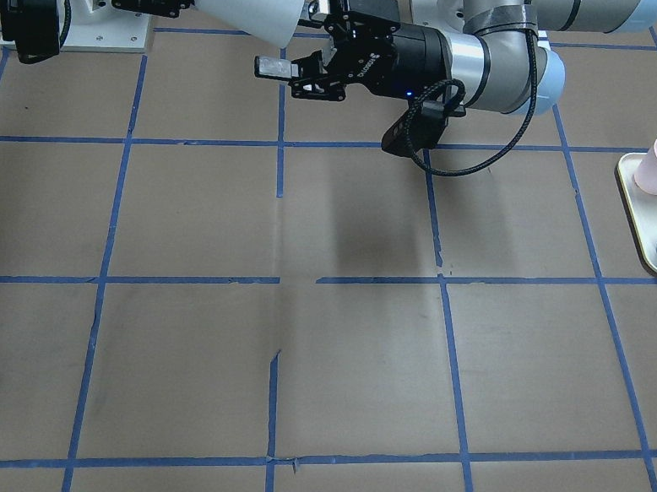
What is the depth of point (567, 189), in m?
0.949
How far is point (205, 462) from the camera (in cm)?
72.6
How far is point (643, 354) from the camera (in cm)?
82.5
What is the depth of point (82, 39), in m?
1.046
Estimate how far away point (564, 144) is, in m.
0.994
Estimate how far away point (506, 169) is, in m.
0.963
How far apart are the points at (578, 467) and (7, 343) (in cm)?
76.4
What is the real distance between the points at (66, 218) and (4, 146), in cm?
17.7
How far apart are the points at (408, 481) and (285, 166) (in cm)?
48.6
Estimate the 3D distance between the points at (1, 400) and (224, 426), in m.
0.288
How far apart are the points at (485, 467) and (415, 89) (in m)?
0.489
